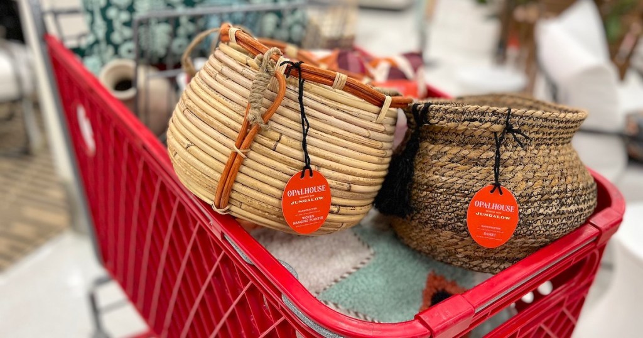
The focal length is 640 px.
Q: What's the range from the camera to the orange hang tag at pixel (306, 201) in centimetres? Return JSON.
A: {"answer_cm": 75.4}
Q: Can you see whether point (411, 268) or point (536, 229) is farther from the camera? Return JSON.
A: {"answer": "point (411, 268)"}
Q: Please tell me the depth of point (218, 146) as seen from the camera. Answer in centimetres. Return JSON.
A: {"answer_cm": 75.1}
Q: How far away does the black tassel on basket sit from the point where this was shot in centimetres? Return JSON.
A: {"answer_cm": 84.8}
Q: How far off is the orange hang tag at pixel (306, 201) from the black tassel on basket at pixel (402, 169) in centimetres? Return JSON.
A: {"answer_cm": 16.0}
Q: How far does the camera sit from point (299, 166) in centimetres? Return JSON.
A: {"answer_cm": 74.6}
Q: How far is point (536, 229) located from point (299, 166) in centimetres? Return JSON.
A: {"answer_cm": 30.7}
